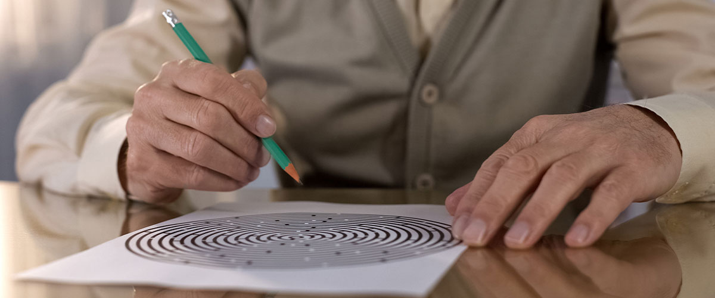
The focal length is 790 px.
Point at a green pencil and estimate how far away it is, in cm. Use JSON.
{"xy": [206, 59], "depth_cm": 50.6}
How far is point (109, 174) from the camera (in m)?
0.55
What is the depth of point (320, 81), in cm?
70.7
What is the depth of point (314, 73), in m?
0.70
